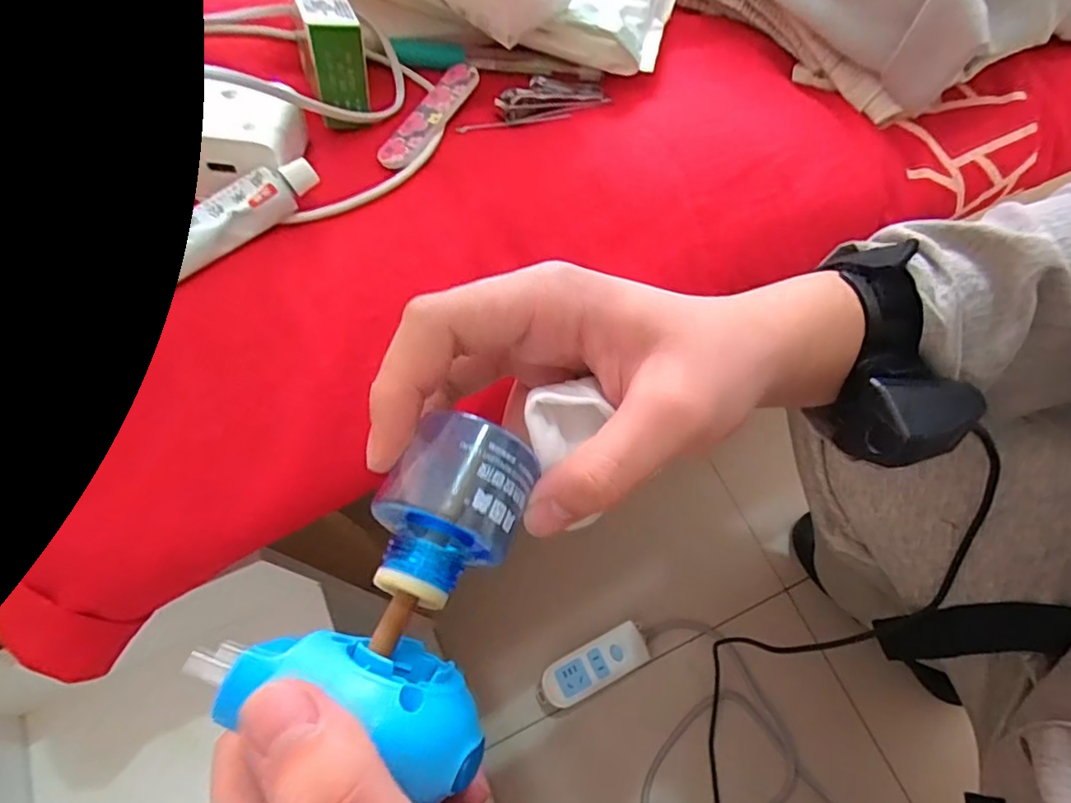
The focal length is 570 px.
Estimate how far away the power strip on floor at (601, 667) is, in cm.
67.5
